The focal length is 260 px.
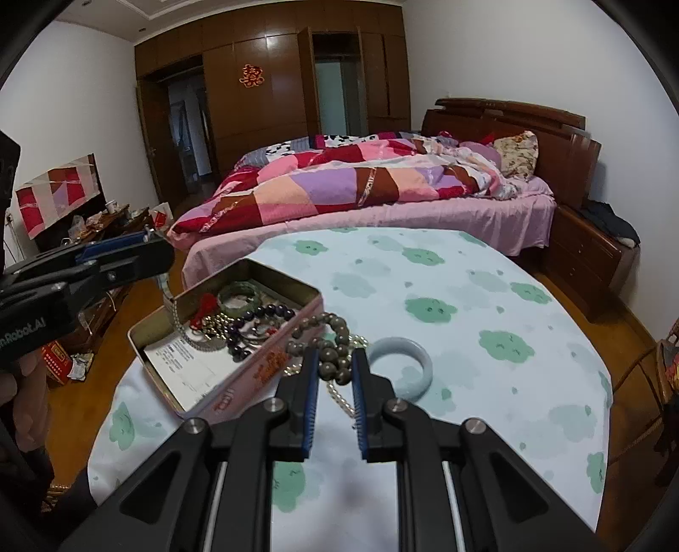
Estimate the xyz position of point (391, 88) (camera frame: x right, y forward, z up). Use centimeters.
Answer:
(78.3, 259.4, 262.9)

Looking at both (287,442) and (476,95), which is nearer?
(287,442)

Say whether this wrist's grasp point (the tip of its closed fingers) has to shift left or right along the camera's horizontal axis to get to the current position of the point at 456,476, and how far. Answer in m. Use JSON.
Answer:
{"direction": "right", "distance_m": 0.037}

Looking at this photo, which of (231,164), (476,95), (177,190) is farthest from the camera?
(177,190)

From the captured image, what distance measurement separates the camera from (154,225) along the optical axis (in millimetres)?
1944

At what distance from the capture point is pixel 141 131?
6.883 ft

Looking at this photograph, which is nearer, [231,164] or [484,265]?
[484,265]

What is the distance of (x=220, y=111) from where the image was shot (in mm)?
2406

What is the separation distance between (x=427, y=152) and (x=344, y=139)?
0.922 meters

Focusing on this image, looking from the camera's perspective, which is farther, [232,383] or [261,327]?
[261,327]

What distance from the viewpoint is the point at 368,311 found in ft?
1.044

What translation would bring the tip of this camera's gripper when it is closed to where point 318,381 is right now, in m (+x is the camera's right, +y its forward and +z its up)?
(-0.006, -0.027, -0.001)

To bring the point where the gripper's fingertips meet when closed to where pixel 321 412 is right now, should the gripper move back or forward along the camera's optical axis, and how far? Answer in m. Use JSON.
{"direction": "forward", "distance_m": 0.088}

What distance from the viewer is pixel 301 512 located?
0.141 meters

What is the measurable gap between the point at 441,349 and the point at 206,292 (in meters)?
0.297

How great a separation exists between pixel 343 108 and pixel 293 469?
429.1 cm

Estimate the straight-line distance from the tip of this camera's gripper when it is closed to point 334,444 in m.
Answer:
0.111

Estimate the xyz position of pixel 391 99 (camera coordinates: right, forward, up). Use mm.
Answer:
(787, 2687, 2509)

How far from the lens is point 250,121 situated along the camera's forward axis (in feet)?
8.493

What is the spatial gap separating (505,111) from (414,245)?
1.979 metres

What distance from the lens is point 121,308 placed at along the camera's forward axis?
53.68 inches

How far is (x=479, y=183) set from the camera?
1.047 metres

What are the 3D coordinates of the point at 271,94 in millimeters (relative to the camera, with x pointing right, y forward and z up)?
(-718, 2432, 2365)

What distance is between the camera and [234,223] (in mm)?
893

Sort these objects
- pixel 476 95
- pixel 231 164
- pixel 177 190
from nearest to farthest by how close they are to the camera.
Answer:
pixel 476 95, pixel 231 164, pixel 177 190

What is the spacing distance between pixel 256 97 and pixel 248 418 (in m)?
3.439

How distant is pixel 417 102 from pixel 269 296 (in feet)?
11.692
